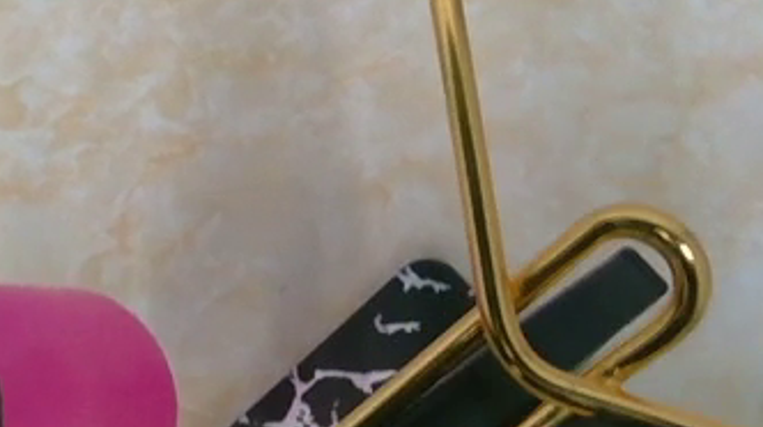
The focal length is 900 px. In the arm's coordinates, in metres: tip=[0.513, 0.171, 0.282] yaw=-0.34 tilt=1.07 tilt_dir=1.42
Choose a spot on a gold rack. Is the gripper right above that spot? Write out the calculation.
Gold rack: at (568, 396)
Where the gripper would land: (459, 404)
Offset right in the picture ≈ 0.049 m
Offset up in the picture ≈ -0.002 m
Picture right, in the arm's axes = (cos(yaw), sin(yaw)) = (cos(-0.34), sin(-0.34)) = (0.943, -0.333)
Picture up, in the arm's axes = (-sin(yaw), cos(yaw)) = (0.333, 0.943)
Move = offset right * picture right + offset up * picture up = 0.049 * (0.943, -0.333) + (-0.002) * (0.333, 0.943) = (0.046, -0.018) m
Target = tip + move = (0.513, 0.171) + (0.046, -0.018) = (0.559, 0.153) m
Distance to move = sqrt(0.046^2 + (-0.018)^2) = 0.049 m
Lined up (within 0.02 m)? 0.049 >= 0.02, so no
